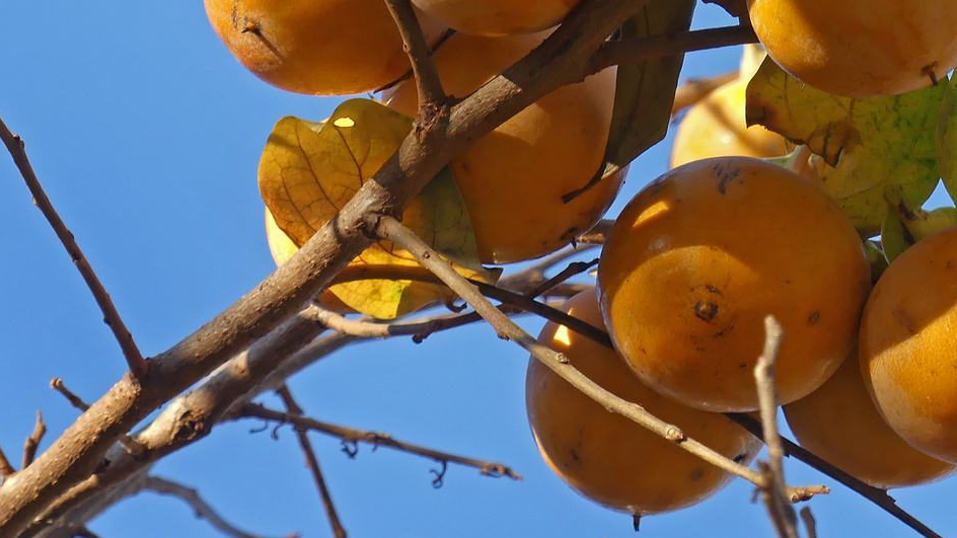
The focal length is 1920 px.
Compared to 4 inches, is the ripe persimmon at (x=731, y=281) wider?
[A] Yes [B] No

[B] No

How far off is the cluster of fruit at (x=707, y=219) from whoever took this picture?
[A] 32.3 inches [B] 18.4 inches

[B] 18.4 inches

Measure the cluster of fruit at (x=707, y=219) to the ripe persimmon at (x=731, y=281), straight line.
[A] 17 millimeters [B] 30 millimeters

[A] 17 millimeters

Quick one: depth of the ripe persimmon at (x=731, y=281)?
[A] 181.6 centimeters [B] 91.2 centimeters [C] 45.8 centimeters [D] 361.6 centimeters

[C] 45.8 centimeters

